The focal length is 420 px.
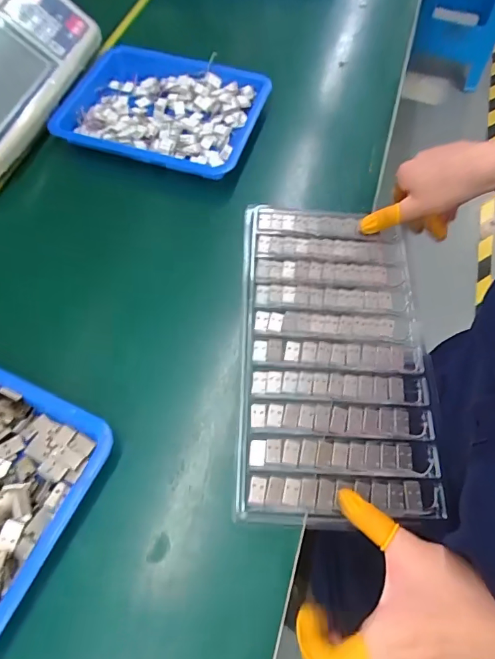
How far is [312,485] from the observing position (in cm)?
30.9

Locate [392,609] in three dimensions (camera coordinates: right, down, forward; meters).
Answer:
(0.089, 0.171, 0.253)

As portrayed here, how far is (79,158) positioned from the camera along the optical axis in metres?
0.463

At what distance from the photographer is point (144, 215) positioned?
489 mm

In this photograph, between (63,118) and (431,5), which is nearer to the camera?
(63,118)

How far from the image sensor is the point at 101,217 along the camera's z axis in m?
0.494

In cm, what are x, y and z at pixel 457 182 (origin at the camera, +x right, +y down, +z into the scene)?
(18.2, -12.7, 35.9)

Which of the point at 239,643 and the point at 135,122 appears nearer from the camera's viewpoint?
the point at 239,643

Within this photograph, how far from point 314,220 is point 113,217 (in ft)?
0.790

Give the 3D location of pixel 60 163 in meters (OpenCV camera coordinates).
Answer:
(-0.210, -0.186, 0.466)

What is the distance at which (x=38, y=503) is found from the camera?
29.6 centimetres

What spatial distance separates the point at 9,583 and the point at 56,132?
0.426 meters

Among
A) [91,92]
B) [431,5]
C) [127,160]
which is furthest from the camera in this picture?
[431,5]

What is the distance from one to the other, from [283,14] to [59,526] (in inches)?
38.53

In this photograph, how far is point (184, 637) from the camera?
0.276 m

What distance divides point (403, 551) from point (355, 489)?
5.1cm

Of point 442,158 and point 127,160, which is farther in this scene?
point 127,160

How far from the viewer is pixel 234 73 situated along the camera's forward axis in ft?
1.633

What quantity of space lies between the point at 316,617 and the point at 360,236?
320mm

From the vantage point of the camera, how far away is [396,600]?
0.841 feet

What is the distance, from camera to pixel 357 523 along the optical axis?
0.288 m

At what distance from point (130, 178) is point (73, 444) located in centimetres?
30.1

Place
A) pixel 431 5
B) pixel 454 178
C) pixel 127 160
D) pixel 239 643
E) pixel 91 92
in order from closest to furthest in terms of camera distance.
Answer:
1. pixel 239 643
2. pixel 454 178
3. pixel 127 160
4. pixel 91 92
5. pixel 431 5
